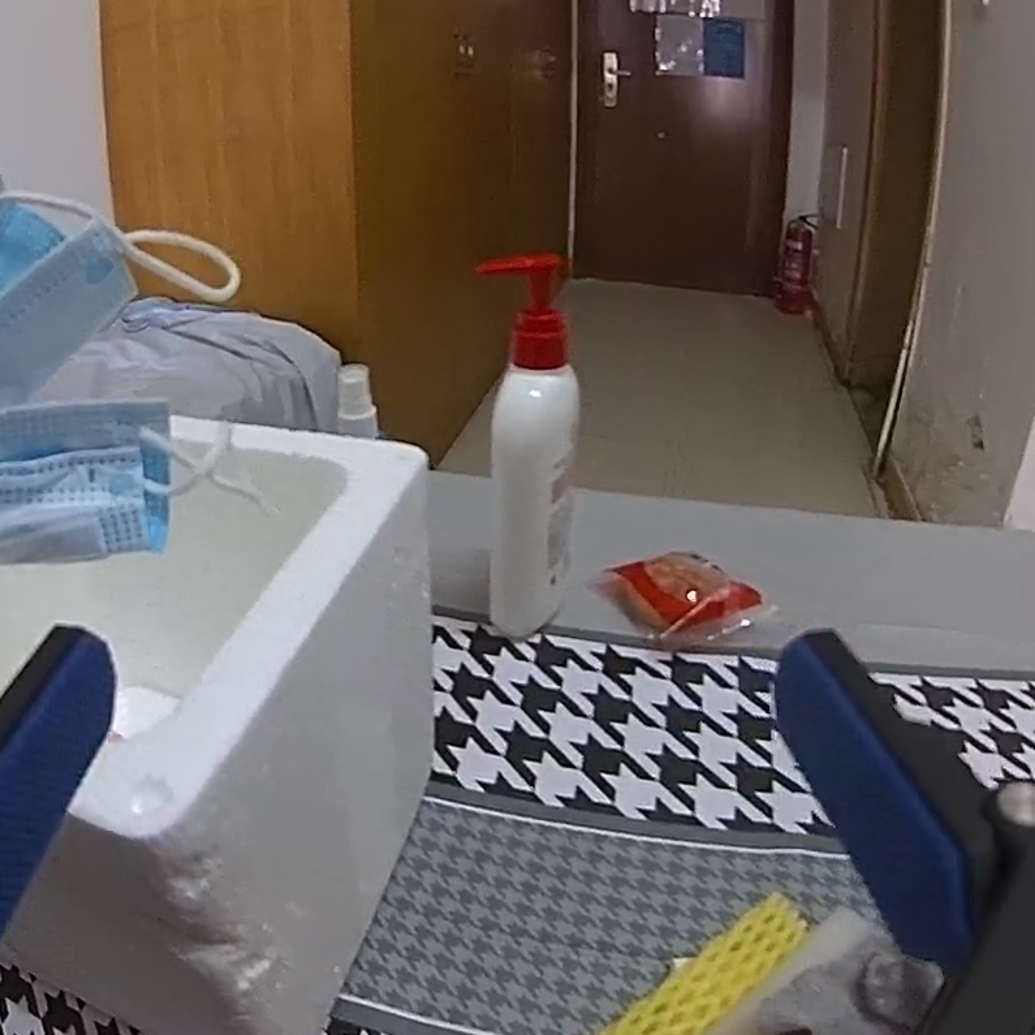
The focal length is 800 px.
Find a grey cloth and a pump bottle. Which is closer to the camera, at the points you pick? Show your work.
Grey cloth: pixel (853, 1004), depth ≈ 16.5 cm
Pump bottle: pixel (534, 483), depth ≈ 38.2 cm
Comparison: 16.5 < 38.2
Closer to the camera: grey cloth
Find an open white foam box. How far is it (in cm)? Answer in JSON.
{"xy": [300, 770], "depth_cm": 18.1}
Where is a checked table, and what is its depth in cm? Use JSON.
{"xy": [638, 744], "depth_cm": 34.2}
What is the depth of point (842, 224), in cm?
282.5
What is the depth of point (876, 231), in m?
2.373
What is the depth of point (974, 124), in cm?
139.4
